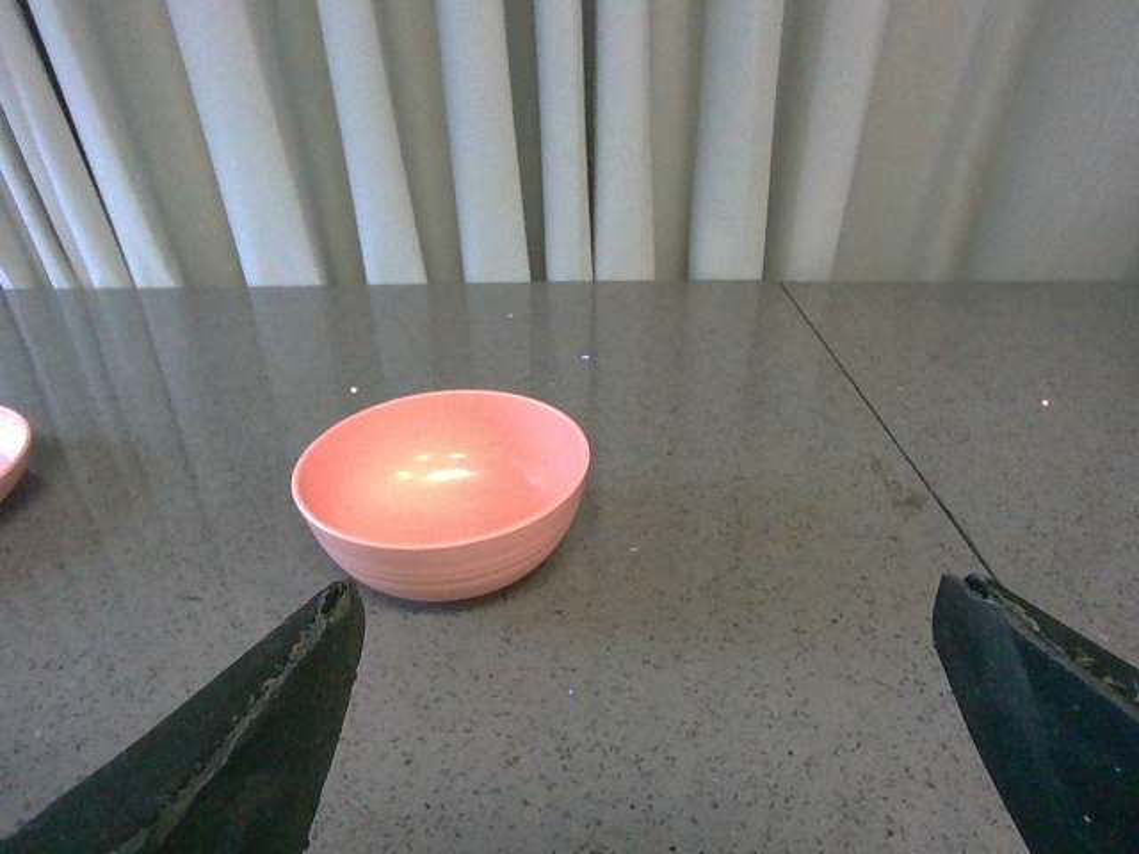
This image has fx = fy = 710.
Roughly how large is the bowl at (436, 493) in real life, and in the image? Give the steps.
Physical span ≈ 12.7 cm
Edges: (292, 495), (581, 495)
Apparent span = 581 - 292 = 289 px
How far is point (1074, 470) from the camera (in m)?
0.415
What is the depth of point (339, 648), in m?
0.091
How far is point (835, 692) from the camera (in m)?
0.280
